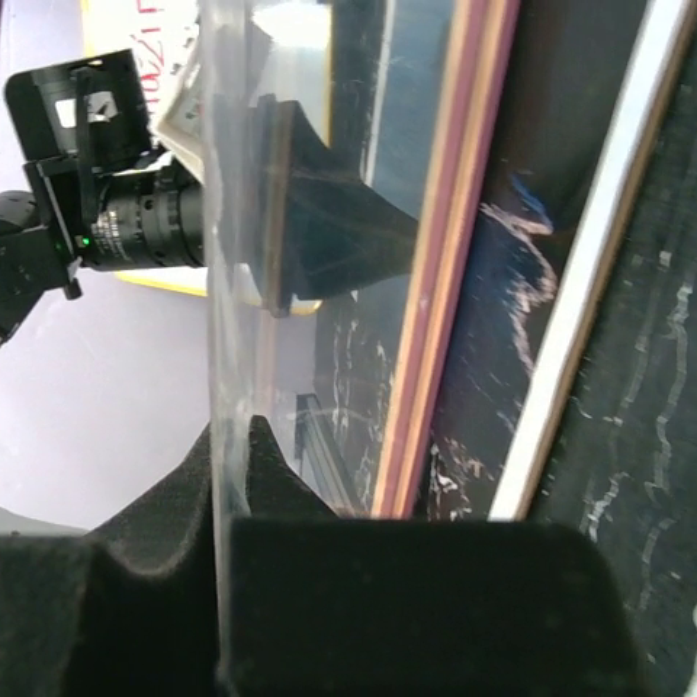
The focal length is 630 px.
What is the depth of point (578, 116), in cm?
23.2
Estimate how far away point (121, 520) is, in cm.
8.4
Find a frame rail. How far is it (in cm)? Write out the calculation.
Position in the image: (445, 247)
Edge pixels: (416, 252), (465, 262)
Size in pixels = sqrt((465 - 416)^2 + (262 - 252)^2) = 50 px
Actual size ≈ 2.6 cm
Distance from the camera = focal length * actual size / size in pixels = 630 * 2.6 / 50 = 32.8 cm
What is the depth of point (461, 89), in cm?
28.9
